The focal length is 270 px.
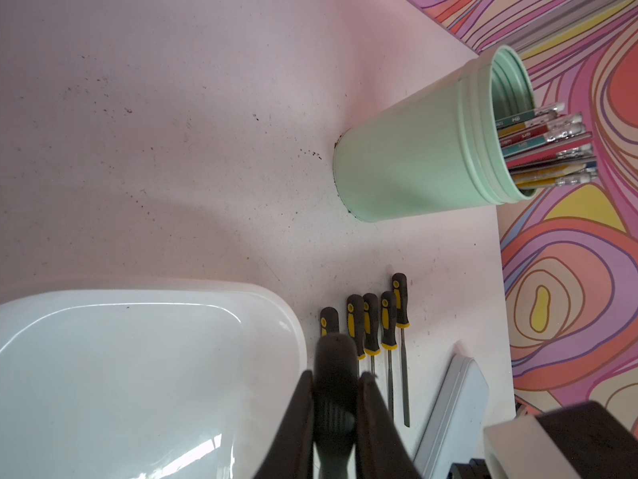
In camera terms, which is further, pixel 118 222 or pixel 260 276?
pixel 260 276

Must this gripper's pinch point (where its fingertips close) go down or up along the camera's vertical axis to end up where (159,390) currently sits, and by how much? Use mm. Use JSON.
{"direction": "down", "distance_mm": 44}

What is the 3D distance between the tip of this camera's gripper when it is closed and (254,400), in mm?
146

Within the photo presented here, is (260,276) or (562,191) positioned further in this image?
(562,191)

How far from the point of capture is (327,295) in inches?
10.63

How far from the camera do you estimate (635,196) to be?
418mm

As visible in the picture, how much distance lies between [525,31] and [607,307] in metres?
0.514

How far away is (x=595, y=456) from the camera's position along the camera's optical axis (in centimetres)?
9.1

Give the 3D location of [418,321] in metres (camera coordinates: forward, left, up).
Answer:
(0.357, -0.137, -0.104)

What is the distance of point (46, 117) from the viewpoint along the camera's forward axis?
16.2cm

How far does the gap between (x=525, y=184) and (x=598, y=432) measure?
0.516ft

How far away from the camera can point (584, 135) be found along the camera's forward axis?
0.164m

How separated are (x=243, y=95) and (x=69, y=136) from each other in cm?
12.0

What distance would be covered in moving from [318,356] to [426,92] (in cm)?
19.9

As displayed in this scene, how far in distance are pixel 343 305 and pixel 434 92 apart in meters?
0.198

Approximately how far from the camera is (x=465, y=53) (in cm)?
48.9

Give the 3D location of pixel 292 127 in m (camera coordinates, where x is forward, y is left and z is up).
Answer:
(0.257, 0.025, 0.100)

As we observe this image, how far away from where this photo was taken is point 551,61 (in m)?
0.490

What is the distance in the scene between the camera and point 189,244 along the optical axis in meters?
0.200

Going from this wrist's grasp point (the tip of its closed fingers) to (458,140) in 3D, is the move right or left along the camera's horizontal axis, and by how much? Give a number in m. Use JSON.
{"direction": "right", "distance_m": 0.089}

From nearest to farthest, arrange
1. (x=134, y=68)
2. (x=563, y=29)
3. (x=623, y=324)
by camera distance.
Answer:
(x=134, y=68), (x=623, y=324), (x=563, y=29)

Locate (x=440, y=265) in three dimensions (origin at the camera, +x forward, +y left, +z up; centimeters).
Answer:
(39.5, -18.4, -3.7)

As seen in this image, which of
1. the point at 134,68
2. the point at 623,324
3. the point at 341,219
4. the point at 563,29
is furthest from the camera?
the point at 563,29

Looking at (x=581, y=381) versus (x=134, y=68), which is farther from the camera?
(x=581, y=381)

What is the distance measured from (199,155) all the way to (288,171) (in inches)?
3.00

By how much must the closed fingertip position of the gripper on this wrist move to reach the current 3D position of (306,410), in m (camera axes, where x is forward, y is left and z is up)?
(-0.021, 0.009, 0.005)

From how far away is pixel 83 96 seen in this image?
6.75 inches
